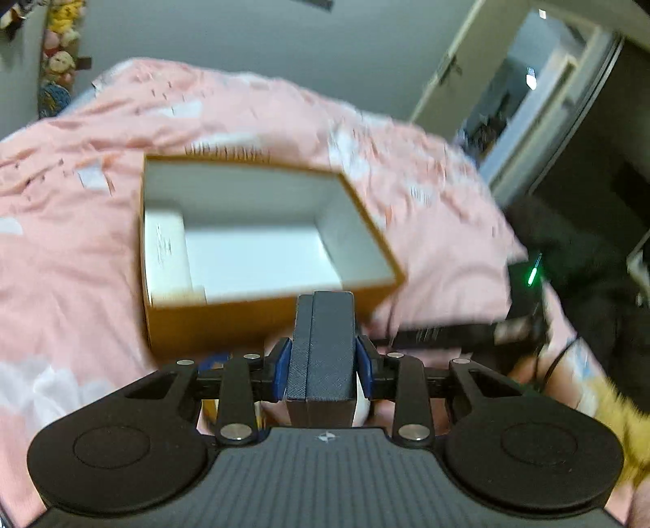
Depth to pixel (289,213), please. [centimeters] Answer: 50.1
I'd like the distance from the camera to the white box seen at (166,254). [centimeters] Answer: 33.4
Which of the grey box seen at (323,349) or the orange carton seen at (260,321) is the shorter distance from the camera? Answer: grey box
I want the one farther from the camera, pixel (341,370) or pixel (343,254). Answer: pixel (343,254)
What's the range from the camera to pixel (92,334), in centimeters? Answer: 20.1
